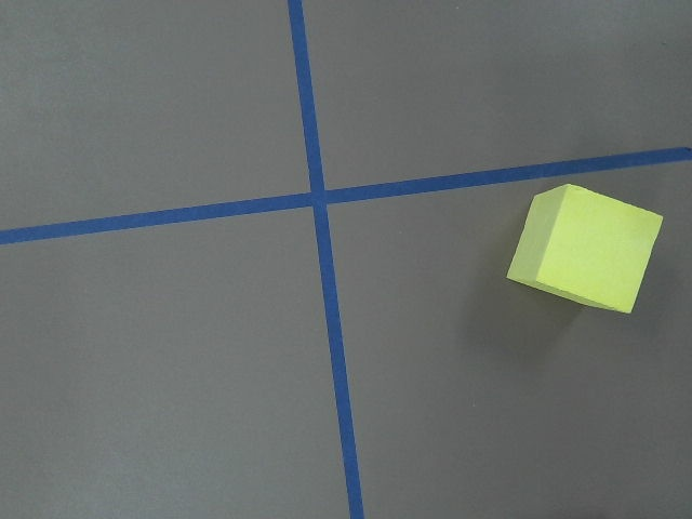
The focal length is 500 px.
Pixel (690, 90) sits 357 mm from the camera.
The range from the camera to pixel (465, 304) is 363 mm.
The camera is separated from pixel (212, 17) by 362 mm.
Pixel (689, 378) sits 361 mm from the camera.
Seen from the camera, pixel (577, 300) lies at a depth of 338 mm.
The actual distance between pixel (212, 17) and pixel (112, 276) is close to 201 mm.
